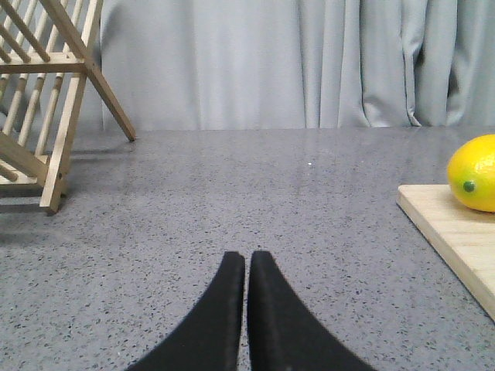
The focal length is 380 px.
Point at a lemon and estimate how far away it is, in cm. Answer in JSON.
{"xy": [474, 173], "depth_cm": 30.3}
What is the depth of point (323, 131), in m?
0.678
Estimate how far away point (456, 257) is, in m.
0.274
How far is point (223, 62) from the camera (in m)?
0.687
